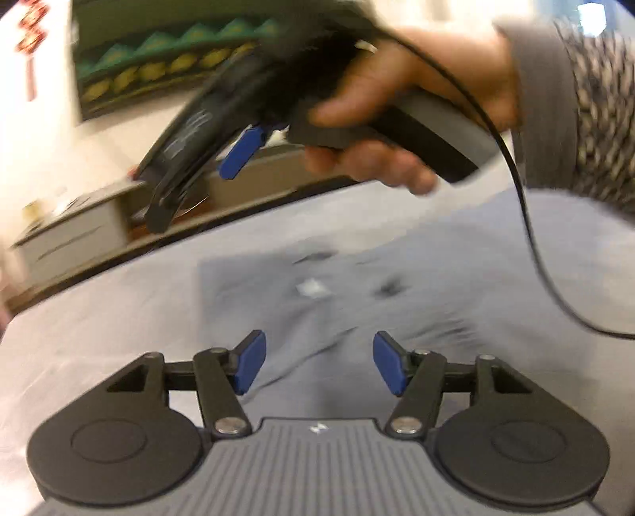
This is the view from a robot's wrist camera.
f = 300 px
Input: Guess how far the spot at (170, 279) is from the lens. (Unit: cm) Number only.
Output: 38.0
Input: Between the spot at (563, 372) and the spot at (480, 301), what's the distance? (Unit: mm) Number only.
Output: 119
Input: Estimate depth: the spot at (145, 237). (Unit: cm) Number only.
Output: 128.0
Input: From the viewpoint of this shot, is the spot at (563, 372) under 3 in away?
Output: no
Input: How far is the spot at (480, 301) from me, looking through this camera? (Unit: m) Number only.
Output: 0.274
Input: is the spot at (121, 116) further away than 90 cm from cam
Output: yes
